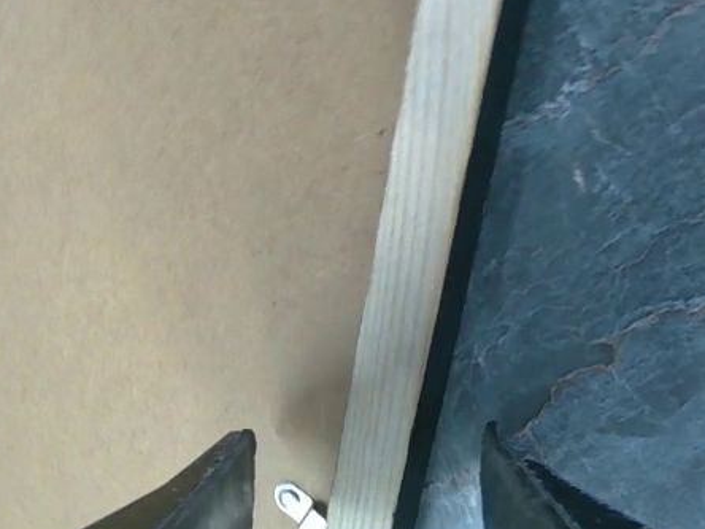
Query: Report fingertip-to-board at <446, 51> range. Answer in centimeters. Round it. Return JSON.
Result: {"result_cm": 8}
